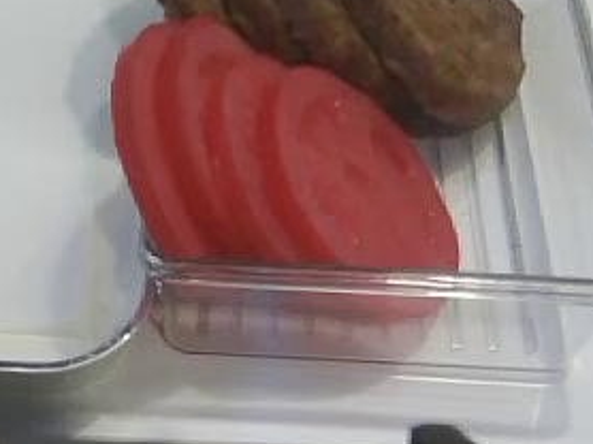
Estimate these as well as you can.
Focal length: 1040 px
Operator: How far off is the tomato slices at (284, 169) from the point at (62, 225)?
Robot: 8.3 cm
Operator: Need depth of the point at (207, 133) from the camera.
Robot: 28.0 cm
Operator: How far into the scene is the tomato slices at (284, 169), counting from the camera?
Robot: 27.4 cm
